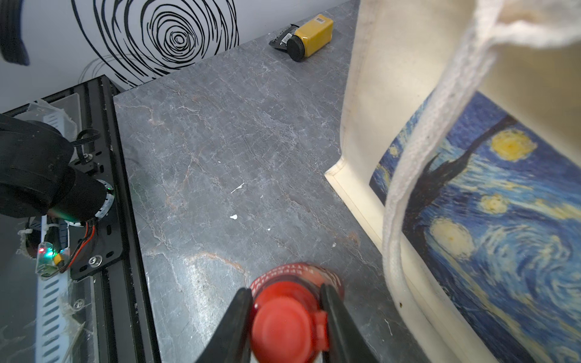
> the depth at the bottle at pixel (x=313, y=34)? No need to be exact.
0.42 m
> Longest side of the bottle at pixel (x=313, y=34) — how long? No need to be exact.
0.11 m
